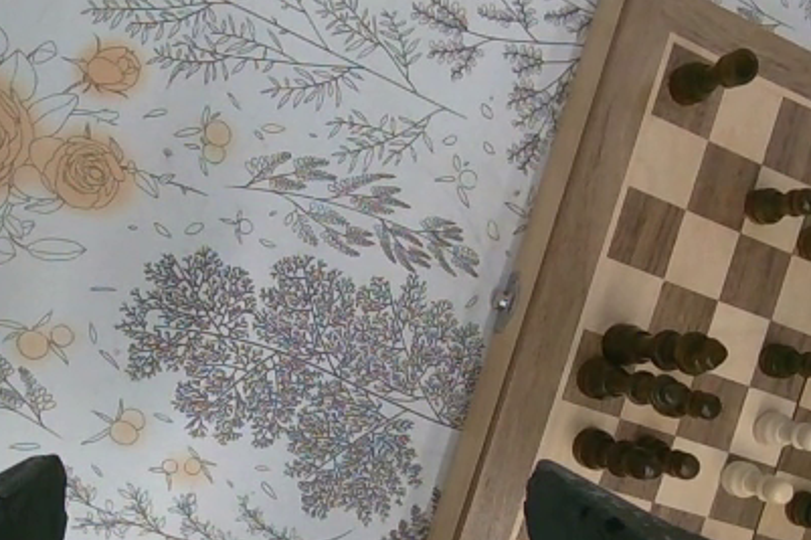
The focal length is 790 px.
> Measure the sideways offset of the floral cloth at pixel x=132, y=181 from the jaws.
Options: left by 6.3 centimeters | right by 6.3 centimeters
left by 6.3 centimeters
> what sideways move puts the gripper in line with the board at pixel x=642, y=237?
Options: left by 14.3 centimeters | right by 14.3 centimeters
right by 14.3 centimeters
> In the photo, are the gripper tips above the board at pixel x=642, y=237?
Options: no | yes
no
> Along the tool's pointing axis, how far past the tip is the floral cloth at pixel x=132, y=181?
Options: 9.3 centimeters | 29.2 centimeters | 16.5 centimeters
16.5 centimeters
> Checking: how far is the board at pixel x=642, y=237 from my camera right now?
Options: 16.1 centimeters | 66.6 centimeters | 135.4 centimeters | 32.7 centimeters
32.7 centimeters
